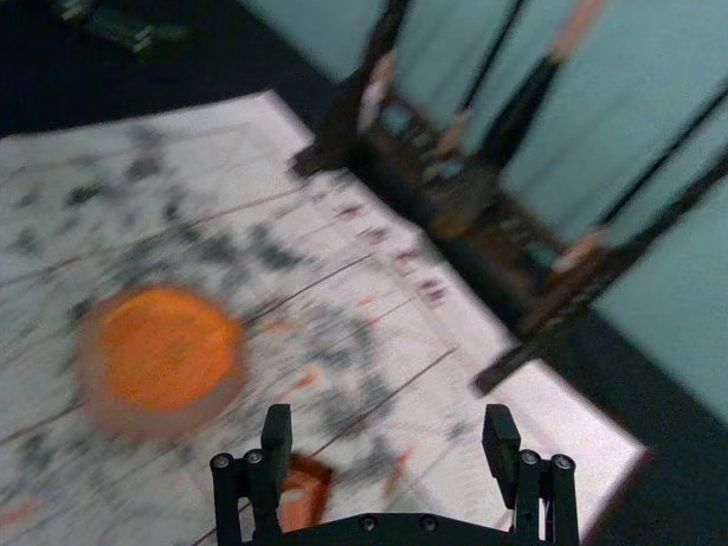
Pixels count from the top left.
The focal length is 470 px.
Q1. Say whether the spot at [497, 187] is located less than 10 cm from the camera that shot this.
A1. no

Q2. Which of the spot at [39, 344] or the spot at [433, 148] is the shorter distance from the camera? Answer in a sentence.
A2. Of the spot at [39, 344] and the spot at [433, 148], the shallower in depth is the spot at [39, 344].

Q3. Report the depth value at the spot at [216, 238]. [cm] Answer in a sentence.
A3. Seen from the camera, the spot at [216, 238] lies at a depth of 36.2 cm.

Q4. does the spot at [329, 249] exceed 23 cm in distance from the camera
A4. yes

